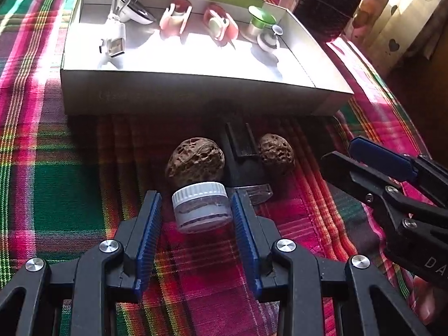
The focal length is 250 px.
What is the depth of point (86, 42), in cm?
17.9
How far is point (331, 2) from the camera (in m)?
0.286
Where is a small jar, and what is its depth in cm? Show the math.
Location: (201, 206)
Edges: (174, 212), (229, 201)
Span in pixels = √((229 - 174)² + (212 - 201)²) = 56 px
True span ≈ 2.6 cm
Distance from the camera = focal length × true span / span in pixels = 250 × 2.6 / 56 = 11.6 cm
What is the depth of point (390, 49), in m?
0.700
